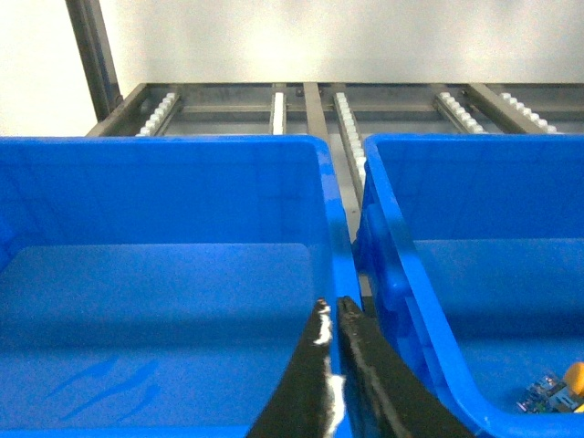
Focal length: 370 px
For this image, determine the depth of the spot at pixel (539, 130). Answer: 806 mm.
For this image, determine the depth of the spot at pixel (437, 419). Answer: 63 mm.
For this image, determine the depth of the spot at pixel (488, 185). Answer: 465 mm.
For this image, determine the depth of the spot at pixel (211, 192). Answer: 461 mm.
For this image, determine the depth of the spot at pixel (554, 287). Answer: 470 mm.
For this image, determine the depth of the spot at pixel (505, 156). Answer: 439 mm.
